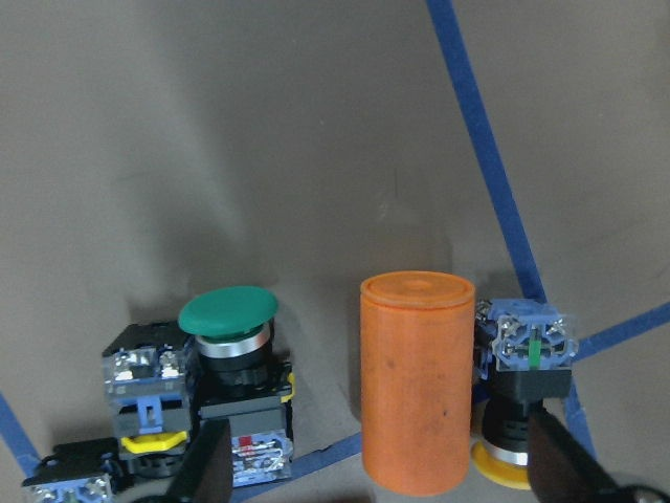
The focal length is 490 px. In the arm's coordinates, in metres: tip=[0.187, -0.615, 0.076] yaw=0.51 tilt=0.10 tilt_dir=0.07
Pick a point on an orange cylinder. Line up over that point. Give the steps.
Orange cylinder: pixel (416, 381)
Going straight down, the gripper lands at: (358, 375)
Offset right in the picture: about 0.021 m
Offset up in the picture: about 0.002 m
Picture right, in the arm's axes = (cos(yaw), sin(yaw)) = (cos(0.51), sin(0.51)) = (0.873, 0.488)
Picture up, in the arm's axes = (-sin(yaw), cos(yaw)) = (-0.488, 0.873)
Move = offset right * picture right + offset up * picture up = 0.021 * (0.873, 0.488) + 0.002 * (-0.488, 0.873) = (0.017, 0.012) m
Target = tip + move = (0.187, -0.615) + (0.017, 0.012) = (0.204, -0.603) m
Distance to move = sqrt(0.017^2 + 0.012^2) = 0.021 m
Lined up before the move (within 0.02 m)? 0.021 >= 0.02, so no
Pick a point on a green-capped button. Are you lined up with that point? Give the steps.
Green-capped button: pixel (228, 313)
Going straight down, the gripper lands at: (358, 375)
Offset right in the picture: about -0.052 m
Offset up in the picture: about 0.030 m
Picture right, in the arm's axes = (cos(yaw), sin(yaw)) = (cos(0.51), sin(0.51)) = (0.873, 0.488)
Picture up, in the arm's axes = (-sin(yaw), cos(yaw)) = (-0.488, 0.873)
Move = offset right * picture right + offset up * picture up = -0.052 * (0.873, 0.488) + 0.030 * (-0.488, 0.873) = (-0.060, 0.001) m
Target = tip + move = (0.187, -0.615) + (-0.060, 0.001) = (0.127, -0.614) m
Distance to move = sqrt((-0.060)^2 + 0.001^2) = 0.060 m
Lined up (within 0.02 m)? 0.060 >= 0.02, so no
